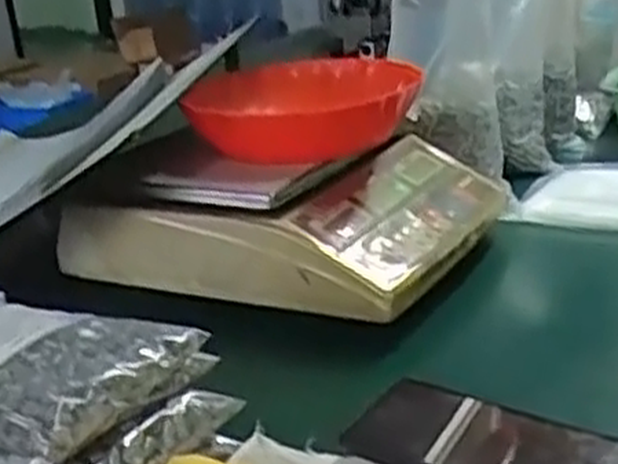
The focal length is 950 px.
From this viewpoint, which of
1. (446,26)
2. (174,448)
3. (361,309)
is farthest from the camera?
(446,26)

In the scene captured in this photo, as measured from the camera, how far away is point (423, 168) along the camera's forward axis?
85.6 cm

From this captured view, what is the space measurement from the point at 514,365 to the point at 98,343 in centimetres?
37.2

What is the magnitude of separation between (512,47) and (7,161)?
0.549 m

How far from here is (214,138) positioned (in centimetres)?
79.7

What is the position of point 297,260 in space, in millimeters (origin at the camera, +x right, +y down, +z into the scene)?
(-8, 21, 701)

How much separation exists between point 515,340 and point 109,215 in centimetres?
35.3

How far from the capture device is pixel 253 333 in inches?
29.86

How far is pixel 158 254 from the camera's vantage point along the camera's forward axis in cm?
77.6

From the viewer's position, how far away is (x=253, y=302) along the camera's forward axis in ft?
2.427

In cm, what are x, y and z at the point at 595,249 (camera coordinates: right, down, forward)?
(26.0, 1.6, 85.6)

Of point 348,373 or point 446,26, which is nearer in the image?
point 348,373

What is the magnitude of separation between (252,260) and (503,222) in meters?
0.293

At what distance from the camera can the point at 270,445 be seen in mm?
551

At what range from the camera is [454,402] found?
0.575m

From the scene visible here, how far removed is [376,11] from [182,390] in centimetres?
117.9

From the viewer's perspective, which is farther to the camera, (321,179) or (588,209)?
(588,209)

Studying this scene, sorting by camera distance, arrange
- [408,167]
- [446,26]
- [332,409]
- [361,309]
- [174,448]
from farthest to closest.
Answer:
[446,26], [408,167], [332,409], [361,309], [174,448]

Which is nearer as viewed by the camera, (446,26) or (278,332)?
(278,332)

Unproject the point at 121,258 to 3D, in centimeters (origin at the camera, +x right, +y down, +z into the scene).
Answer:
(-15.7, 2.2, 79.7)

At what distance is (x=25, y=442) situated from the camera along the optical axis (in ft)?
1.452

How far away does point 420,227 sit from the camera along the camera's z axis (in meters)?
0.768

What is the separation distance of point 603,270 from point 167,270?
385 mm
